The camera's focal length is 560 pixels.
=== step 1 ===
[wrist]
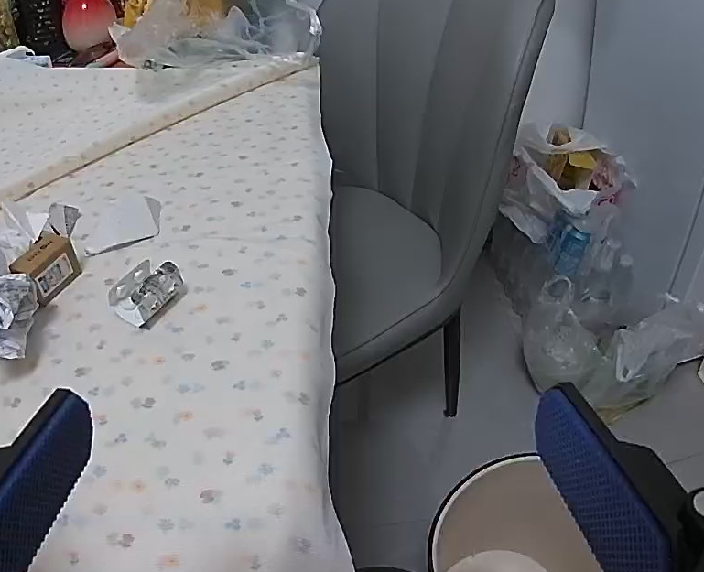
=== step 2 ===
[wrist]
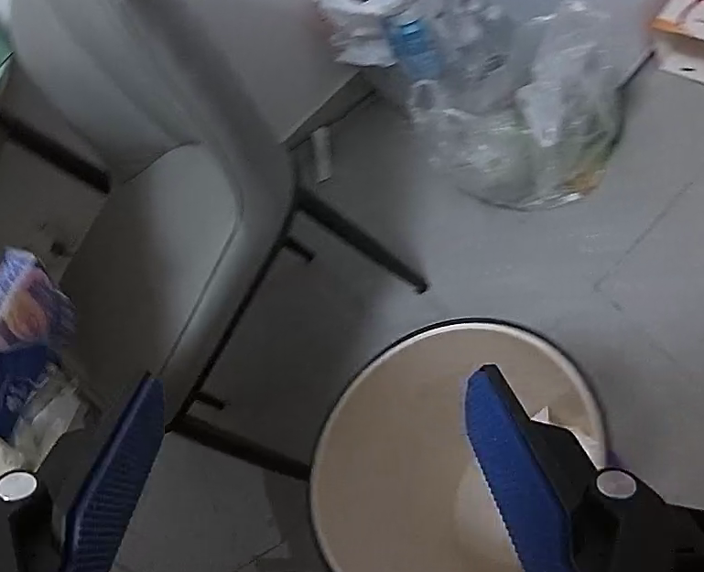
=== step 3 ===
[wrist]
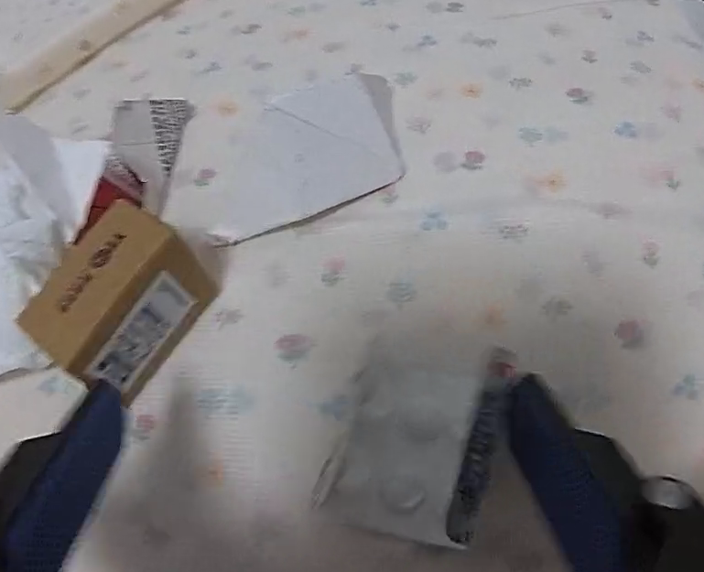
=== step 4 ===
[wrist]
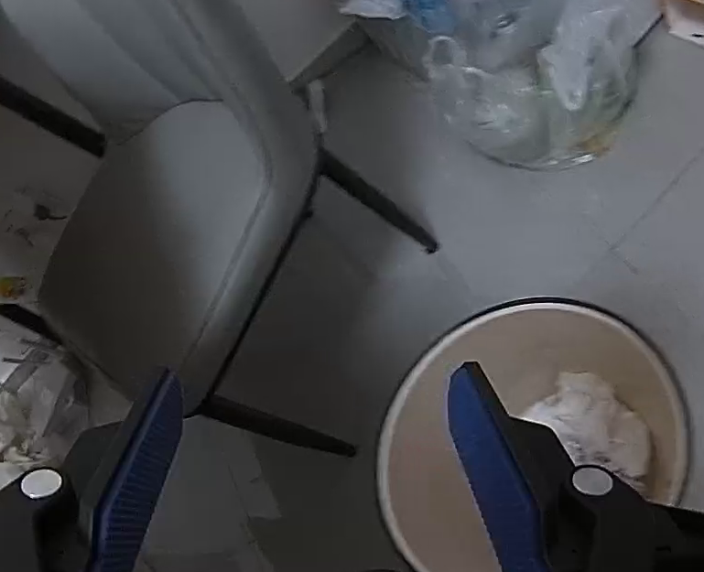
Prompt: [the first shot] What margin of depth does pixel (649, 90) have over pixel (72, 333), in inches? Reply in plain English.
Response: Depth-wise, pixel (649, 90) exceeds pixel (72, 333) by 26.9 inches.

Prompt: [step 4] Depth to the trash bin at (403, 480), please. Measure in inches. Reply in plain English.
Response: The trash bin at (403, 480) sits 17.6 inches from the camera.

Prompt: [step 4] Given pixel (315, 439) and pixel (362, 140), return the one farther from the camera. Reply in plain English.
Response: Measured from the camera, the farther of pixel (315, 439) and pixel (362, 140) is pixel (362, 140).

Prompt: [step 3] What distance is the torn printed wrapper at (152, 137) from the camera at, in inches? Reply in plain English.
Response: The image puts the torn printed wrapper at (152, 137) at a depth of 7.3 inches.

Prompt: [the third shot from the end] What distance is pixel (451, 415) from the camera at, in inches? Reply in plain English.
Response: The depth of pixel (451, 415) is 21.5 inches.

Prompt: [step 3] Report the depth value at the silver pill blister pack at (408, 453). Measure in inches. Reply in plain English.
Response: The image puts the silver pill blister pack at (408, 453) at a depth of 5.1 inches.

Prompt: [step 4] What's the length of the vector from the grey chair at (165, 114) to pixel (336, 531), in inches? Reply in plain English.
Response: distance from the grey chair at (165, 114) to pixel (336, 531) is roughly 28.6 inches

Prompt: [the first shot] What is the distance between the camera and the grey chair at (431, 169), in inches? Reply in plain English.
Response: The distance from the camera to the grey chair at (431, 169) is 35.5 inches.

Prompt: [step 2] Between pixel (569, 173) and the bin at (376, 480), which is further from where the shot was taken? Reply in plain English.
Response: Comparing the bin at (376, 480) with pixel (569, 173), the object at greater depth is pixel (569, 173).

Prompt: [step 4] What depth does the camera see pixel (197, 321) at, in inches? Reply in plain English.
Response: From the look of it, pixel (197, 321) is 22.9 inches from the camera.

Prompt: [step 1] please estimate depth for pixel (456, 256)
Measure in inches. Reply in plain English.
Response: From where the picture was taken, pixel (456, 256) is about 31.6 inches away.

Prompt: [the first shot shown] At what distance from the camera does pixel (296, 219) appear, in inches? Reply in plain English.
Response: Measured from the camera, pixel (296, 219) is 17.4 inches away.

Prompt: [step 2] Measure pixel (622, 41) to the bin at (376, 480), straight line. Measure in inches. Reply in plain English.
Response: Measured in 3D, the distance from pixel (622, 41) to the bin at (376, 480) is 33.0 inches.

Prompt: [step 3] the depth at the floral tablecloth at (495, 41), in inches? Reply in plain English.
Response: The scene depth at the floral tablecloth at (495, 41) is 7.7 inches.

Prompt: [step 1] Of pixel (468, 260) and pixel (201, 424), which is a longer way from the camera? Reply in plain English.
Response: Checking pixel (468, 260) against pixel (201, 424), the farther from the camera turns out to be pixel (468, 260).

